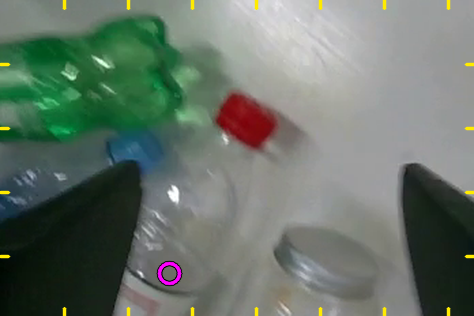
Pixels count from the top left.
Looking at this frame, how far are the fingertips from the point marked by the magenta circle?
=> 17.3 cm
